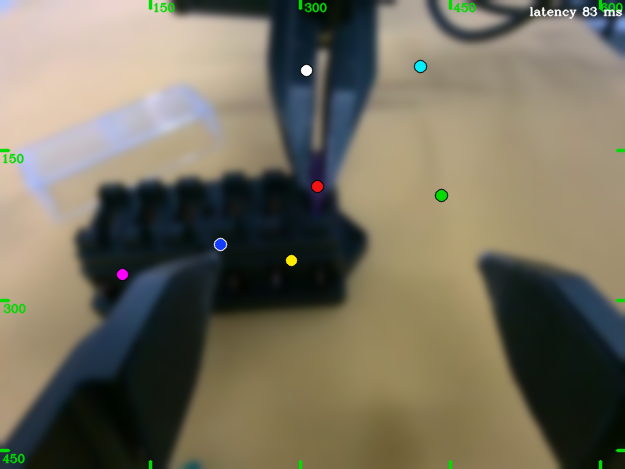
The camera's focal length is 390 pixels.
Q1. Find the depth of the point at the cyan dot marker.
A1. ~25.7 cm

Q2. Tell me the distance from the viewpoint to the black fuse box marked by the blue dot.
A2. ~13.2 cm

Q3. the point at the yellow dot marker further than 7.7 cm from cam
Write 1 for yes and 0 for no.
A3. 1

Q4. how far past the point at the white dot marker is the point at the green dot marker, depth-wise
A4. ~5.6 cm

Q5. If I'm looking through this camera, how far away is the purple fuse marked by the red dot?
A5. ~13.1 cm

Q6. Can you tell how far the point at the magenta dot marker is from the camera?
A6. ~13.8 cm

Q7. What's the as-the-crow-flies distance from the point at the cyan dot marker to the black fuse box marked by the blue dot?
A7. ~20.2 cm

